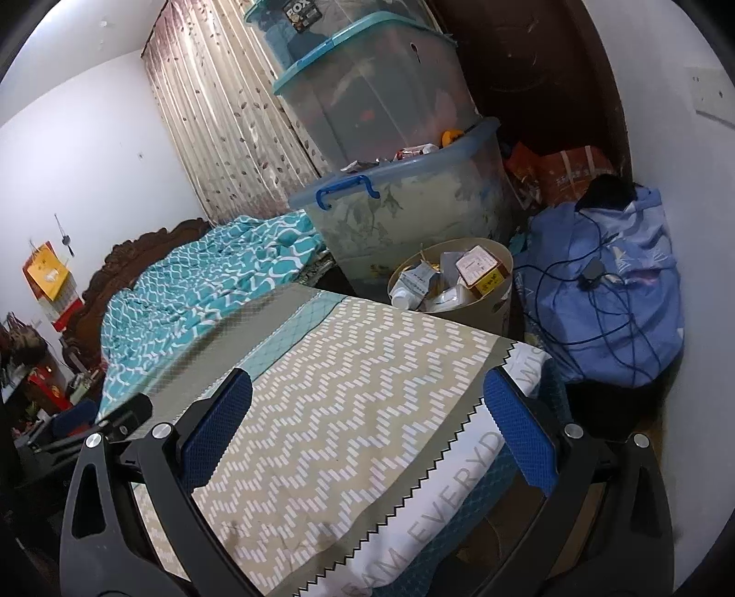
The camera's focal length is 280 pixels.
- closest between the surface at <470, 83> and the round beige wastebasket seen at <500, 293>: round beige wastebasket seen at <500, 293>
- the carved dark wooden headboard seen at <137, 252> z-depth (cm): 177
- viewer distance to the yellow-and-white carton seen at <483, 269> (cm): 36
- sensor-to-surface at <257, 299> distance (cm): 66
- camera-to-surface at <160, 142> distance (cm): 182
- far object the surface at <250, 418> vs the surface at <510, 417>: surface at <250, 418>
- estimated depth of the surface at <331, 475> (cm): 22
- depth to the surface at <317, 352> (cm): 39
